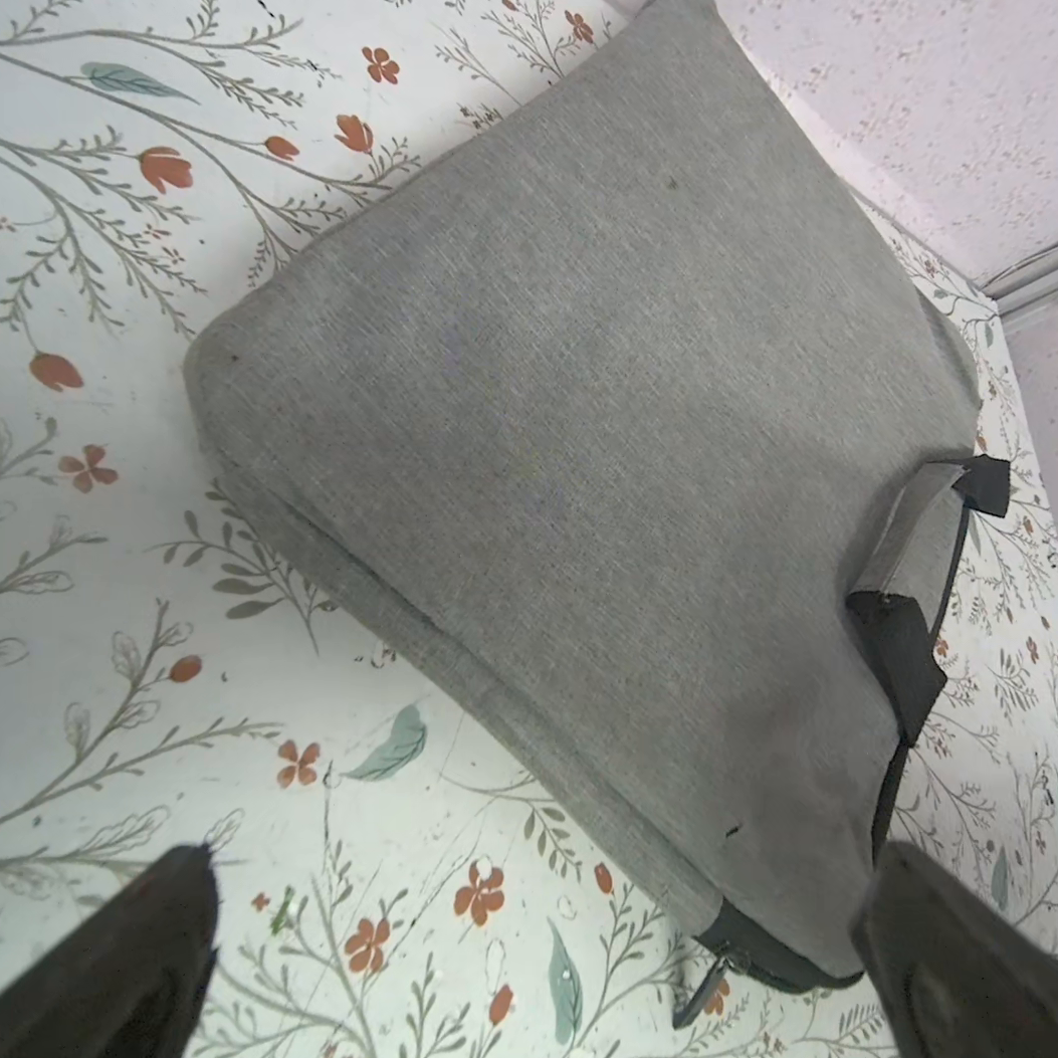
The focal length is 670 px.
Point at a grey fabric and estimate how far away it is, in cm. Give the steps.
Pixel: (576, 408)
Endpoints: (418, 175), (876, 798)
Apparent size = √((876 − 418)² + (798 − 175)²) = 773 px
Real size ≈ 27.7 cm
Distance = focal length × real size / apparent size = 670 × 27.7 / 773 = 24.0 cm
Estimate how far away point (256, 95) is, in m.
0.227
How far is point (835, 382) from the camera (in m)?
0.334
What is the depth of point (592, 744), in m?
0.201
